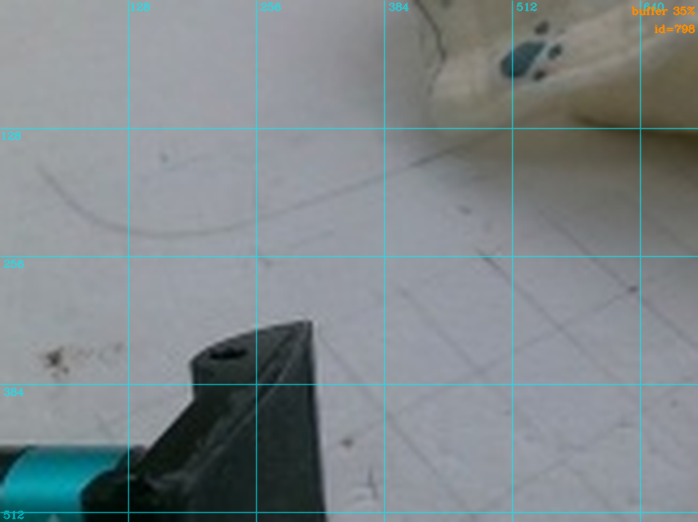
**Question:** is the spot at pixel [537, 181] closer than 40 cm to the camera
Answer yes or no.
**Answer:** Yes

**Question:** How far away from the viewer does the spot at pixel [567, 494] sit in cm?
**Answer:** 14.8

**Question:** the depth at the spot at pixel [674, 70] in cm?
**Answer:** 19.8

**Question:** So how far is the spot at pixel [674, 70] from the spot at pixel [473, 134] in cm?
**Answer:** 4.8

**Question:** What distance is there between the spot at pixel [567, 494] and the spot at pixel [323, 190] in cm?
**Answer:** 8.9

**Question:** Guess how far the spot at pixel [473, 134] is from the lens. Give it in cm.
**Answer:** 22.0

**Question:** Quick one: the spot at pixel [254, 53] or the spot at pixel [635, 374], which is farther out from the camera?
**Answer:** spot at pixel [254, 53]

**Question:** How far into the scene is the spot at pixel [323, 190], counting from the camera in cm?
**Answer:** 20.7

